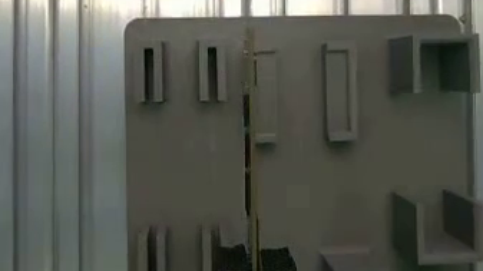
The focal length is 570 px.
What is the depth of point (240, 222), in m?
0.34
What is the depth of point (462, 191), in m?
0.35
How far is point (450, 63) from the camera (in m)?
0.34
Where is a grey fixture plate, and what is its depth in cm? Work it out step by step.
Location: (347, 136)
Opposite edges: (126, 173), (470, 170)
Span in pixels = √((470 - 126)² + (173 - 170)²) = 344 px
Physical span ≈ 21.2 cm
Distance = focal length × physical span / span in pixels = 570 × 21.2 / 344 = 35.1 cm
